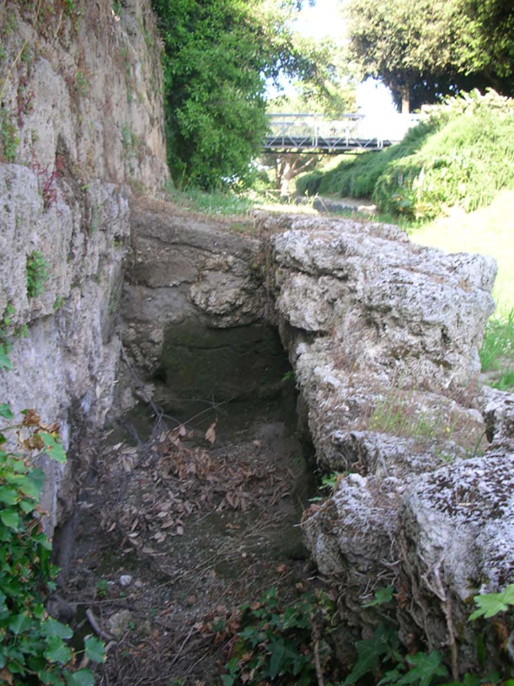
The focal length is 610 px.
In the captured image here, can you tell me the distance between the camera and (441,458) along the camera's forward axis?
2861 millimetres

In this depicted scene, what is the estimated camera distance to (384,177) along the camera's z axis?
42.2 feet

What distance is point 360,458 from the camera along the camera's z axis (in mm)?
2990

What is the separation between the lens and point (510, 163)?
11320 millimetres

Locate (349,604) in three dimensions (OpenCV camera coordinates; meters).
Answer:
(0.36, 1.03, 2.42)

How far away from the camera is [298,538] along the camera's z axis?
4.45m

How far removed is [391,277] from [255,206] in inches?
186

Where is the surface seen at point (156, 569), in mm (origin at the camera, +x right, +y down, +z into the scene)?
(-759, 1703, 4637)

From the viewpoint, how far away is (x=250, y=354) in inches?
257

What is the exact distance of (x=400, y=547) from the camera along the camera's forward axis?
6.95 ft

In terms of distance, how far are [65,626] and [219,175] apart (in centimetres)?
953

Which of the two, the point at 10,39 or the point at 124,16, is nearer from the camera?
the point at 10,39

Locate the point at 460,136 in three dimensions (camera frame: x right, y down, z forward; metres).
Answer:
(3.89, -3.95, 11.79)

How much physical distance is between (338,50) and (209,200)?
10.9 meters

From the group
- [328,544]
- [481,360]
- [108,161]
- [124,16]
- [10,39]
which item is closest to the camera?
[328,544]

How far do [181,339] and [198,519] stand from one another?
1931 millimetres

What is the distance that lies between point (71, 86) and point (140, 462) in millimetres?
3232

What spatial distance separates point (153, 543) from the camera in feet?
16.1

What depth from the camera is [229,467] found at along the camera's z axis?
5.80 metres

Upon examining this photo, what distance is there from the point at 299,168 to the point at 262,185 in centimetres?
1313

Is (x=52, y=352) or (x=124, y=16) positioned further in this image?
(x=124, y=16)

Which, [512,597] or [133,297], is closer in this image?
[512,597]

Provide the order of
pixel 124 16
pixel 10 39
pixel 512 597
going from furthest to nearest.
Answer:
pixel 124 16 → pixel 10 39 → pixel 512 597
